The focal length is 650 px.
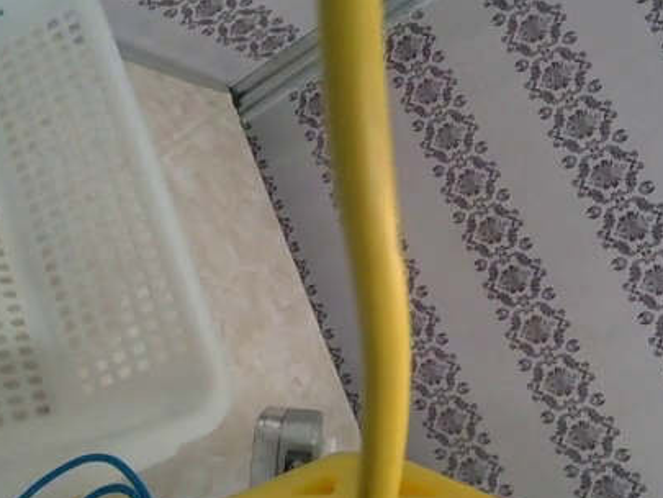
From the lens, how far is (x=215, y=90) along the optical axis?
792 millimetres

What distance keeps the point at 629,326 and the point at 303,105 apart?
1.530 ft

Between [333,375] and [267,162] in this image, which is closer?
[333,375]

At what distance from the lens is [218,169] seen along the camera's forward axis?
69.2 centimetres

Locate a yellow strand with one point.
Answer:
(357, 148)

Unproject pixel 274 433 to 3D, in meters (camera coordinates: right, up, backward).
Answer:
(-0.019, -0.062, -0.216)

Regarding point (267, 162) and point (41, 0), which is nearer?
point (41, 0)

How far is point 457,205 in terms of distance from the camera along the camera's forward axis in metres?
0.73

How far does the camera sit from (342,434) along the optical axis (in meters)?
0.67

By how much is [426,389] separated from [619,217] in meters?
0.28

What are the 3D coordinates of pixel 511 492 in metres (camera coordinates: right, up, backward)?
(0.197, -0.266, -0.693)

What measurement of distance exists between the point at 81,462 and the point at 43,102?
26.1cm

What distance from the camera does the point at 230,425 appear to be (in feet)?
1.75

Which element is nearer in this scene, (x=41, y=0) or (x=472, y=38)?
(x=41, y=0)

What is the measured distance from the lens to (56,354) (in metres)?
0.41

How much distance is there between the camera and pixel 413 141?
0.76 meters

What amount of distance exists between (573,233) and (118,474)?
52.2cm

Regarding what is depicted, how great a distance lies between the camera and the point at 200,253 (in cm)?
60.0
